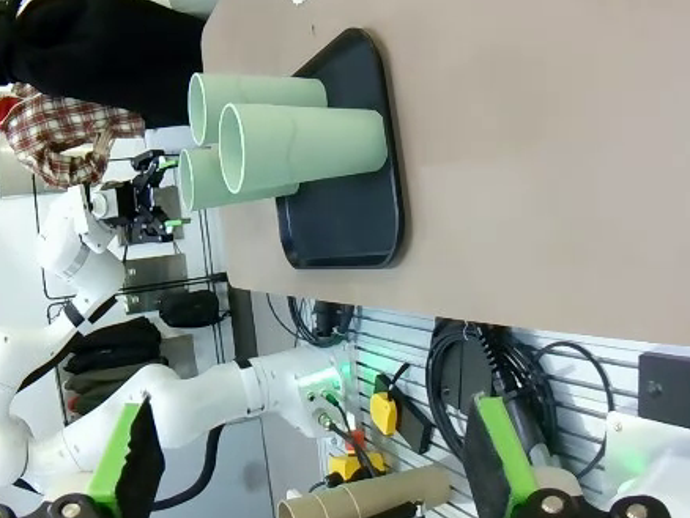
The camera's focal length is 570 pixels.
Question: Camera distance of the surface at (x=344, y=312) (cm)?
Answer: 104.2cm

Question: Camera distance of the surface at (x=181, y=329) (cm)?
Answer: 439.8cm

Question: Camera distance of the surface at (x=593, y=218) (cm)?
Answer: 36.3cm

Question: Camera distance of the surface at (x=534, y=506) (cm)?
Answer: 10.0cm

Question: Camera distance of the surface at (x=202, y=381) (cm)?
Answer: 100.3cm

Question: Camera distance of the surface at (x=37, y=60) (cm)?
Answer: 170.7cm

